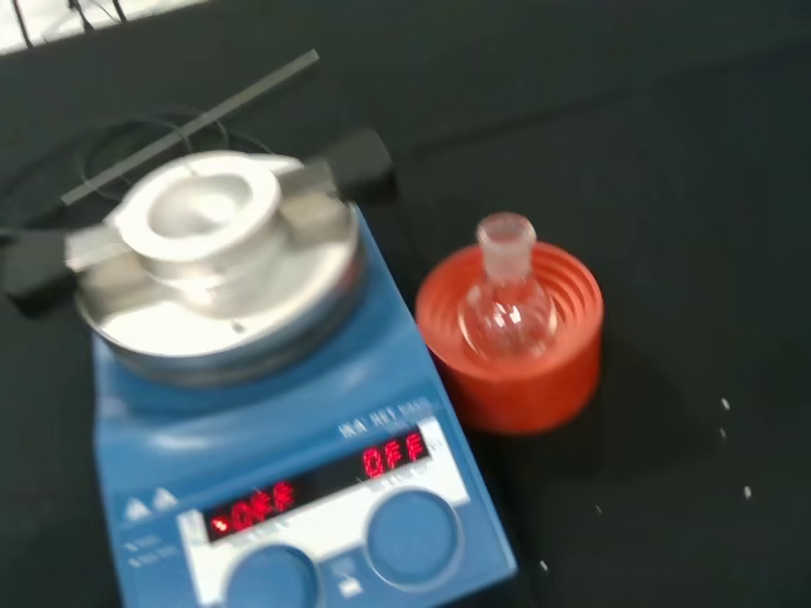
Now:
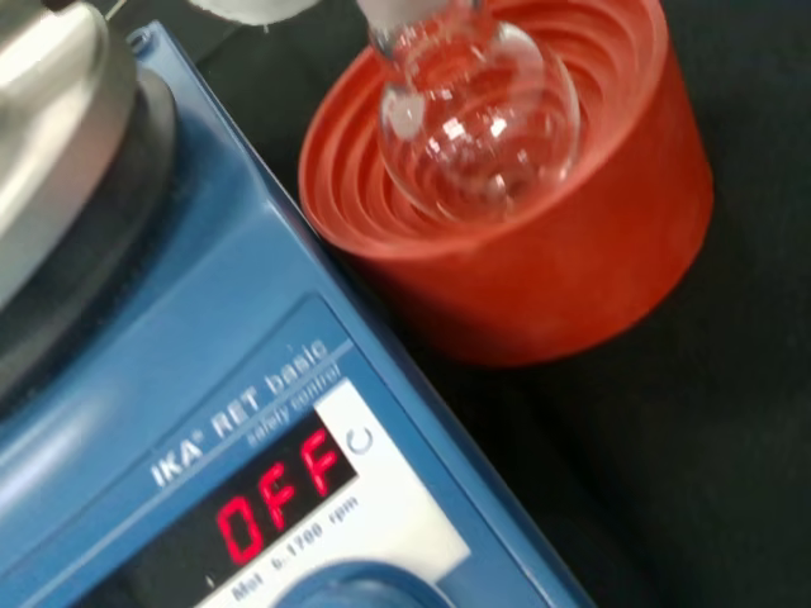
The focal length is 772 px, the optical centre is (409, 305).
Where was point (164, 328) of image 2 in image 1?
[357, 369]
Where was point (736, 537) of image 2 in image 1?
[561, 530]
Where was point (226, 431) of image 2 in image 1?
[379, 424]
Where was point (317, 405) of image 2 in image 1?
[420, 425]
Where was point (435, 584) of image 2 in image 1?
[453, 509]
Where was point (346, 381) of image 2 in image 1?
[434, 419]
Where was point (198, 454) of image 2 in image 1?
[365, 429]
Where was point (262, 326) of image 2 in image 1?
[402, 383]
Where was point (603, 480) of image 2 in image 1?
[514, 494]
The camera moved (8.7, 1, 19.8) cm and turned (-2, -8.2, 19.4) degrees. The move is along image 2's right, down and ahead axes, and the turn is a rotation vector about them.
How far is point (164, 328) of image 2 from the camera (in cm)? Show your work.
In image 1: (357, 369)
Lens distortion: small
Without the rotation = (357, 369) rotated by (2, 8.2, -19.4) degrees = (485, 338)
Parallax in x = 485 - 164 = 321 px
Pixels from centre = 485 - 409 = 76 px
Depth = (focal length * move right - pixels from centre * move ahead) / parallax = (772 * 8.7 - 76 * 19.8) / 321 = (6716.4 - 1504.8) / 321 = 5211.6 / 321 = 16.2 cm
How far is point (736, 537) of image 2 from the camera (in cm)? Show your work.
In image 1: (561, 530)
Lens distortion: small
Without the rotation = (561, 530) rotated by (2, 8.2, -19.4) degrees = (741, 427)
Parallax in y = 427 - 537 = -110 px
Pixels from centre = 427 - 305 = 122 px
Depth = (focal length * move down - pixels from centre * move ahead) / parallax = (772 * 1 - 122 * 19.8) / (-110) = (772 - 2415.6) / (-110) = -1643.6 / (-110) = 14.9 cm
